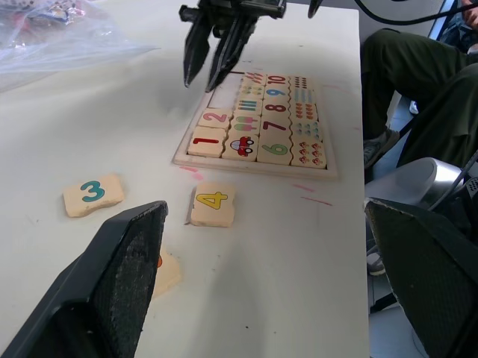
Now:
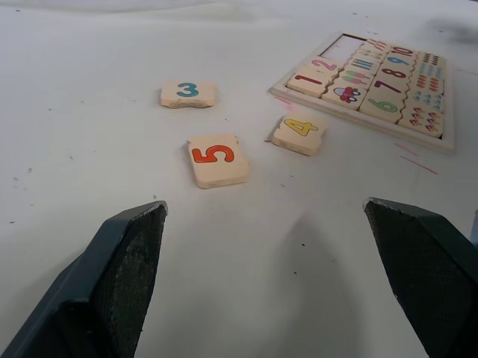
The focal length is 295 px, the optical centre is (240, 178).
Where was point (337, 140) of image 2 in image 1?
[247, 199]
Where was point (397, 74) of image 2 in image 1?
[278, 108]
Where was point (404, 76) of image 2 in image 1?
[284, 109]
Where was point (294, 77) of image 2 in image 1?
[192, 142]
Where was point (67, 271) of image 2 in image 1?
on the gripper
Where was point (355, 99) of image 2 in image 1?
[251, 150]
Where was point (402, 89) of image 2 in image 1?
[286, 125]
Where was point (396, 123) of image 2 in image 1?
[290, 164]
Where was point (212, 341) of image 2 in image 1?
out of view
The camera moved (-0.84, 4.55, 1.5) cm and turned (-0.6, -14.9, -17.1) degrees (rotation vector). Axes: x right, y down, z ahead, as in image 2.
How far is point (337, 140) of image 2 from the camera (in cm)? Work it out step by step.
Same point in image 1: (247, 199)
Lens distortion: small
Corrected for the turn = (247, 199) rotated by (0.6, 14.9, 17.1) degrees = (318, 210)
Shift in y = 210 - 140 = 70 px
Pixels from centre = 210 - 178 = 32 px
Depth = (focal length * move down - pixels from centre * move ahead) / shift = (295 * 4.55 - 32 * 1.5) / 70 = (1342.25 - 48) / 70 = 1294.25 / 70 = 18.5 cm
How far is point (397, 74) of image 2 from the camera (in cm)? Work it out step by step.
Same point in image 1: (278, 108)
Lens distortion: small
Corrected for the turn = (278, 108) rotated by (0.6, 14.9, 17.1) degrees = (381, 126)
Shift in y = 126 - 74 = 52 px
Pixels from centre = 126 - 178 = -52 px
Depth = (focal length * move down - pixels from centre * move ahead) / shift = (295 * 4.55 - (-52) * 1.5) / 52 = (1342.25 - (-78)) / 52 = 1420.25 / 52 = 27.3 cm
